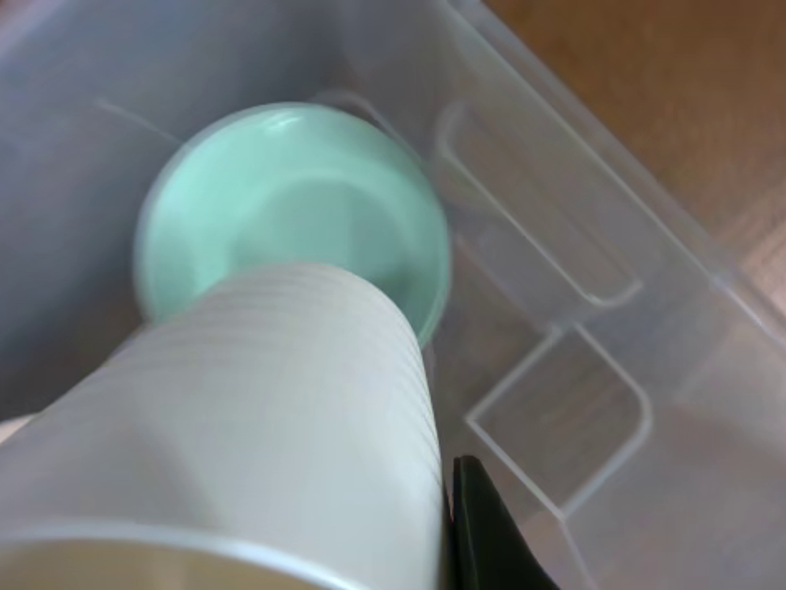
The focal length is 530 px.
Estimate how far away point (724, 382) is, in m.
0.28
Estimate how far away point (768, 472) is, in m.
0.28
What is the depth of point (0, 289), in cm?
27.4
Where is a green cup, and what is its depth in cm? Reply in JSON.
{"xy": [292, 213], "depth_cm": 25.4}
